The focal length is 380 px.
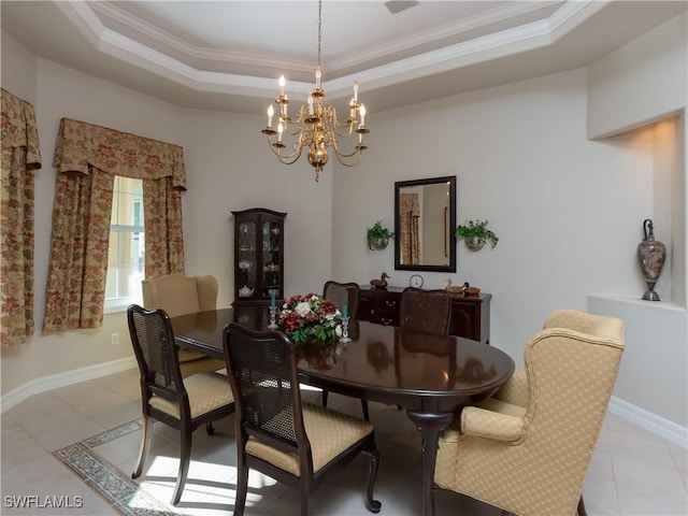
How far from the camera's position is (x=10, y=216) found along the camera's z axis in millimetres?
3021

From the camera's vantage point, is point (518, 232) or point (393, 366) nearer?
point (393, 366)

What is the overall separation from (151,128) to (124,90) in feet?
1.43

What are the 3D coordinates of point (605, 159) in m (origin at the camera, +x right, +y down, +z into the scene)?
(2.32, -0.87, 3.34)

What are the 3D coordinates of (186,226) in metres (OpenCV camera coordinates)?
(-1.93, -0.39, 4.61)

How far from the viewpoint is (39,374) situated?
3.44 m

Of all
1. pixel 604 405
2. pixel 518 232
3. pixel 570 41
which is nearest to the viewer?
pixel 604 405

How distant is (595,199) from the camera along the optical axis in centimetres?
338

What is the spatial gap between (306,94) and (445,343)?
3.34 meters

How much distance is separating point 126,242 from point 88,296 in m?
0.78

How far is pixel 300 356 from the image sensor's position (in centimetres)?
199

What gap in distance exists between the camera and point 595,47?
310 cm

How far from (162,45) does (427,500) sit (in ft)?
13.9

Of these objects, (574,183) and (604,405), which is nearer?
(604,405)

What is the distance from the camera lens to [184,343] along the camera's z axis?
7.47 feet

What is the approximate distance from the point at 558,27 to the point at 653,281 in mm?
2163

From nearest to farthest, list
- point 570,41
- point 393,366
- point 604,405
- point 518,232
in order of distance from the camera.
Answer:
point 604,405
point 393,366
point 570,41
point 518,232

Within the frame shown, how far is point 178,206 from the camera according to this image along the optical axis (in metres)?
4.45

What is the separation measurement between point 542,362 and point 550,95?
318cm

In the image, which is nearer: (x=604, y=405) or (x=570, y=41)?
(x=604, y=405)

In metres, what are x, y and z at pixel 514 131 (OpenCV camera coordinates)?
(1.72, -1.28, 3.81)

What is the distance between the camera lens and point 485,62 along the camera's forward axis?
11.1 feet

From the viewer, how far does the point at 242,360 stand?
1651mm
